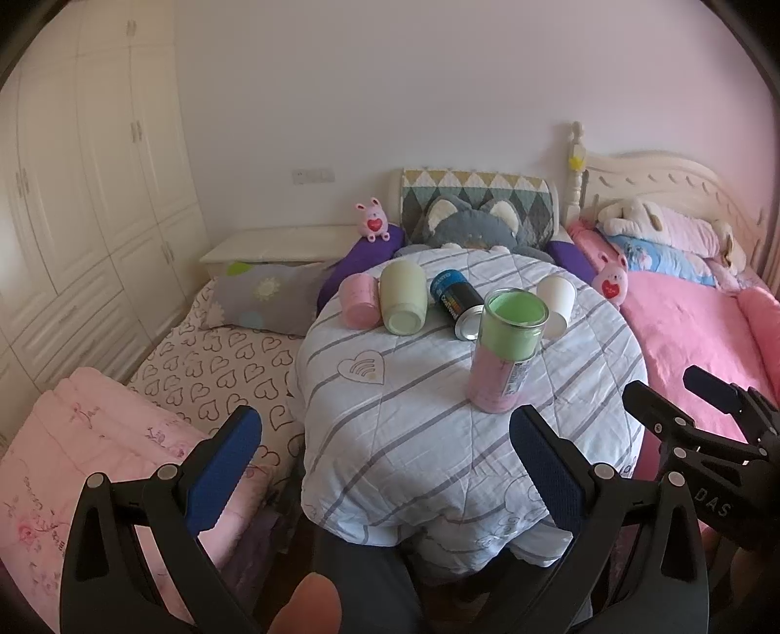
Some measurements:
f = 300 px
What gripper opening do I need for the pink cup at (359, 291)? 5.8 centimetres
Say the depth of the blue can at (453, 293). 43.2 centimetres
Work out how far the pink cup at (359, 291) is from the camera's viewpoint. 45.2 centimetres
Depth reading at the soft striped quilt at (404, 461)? 29.0 centimetres
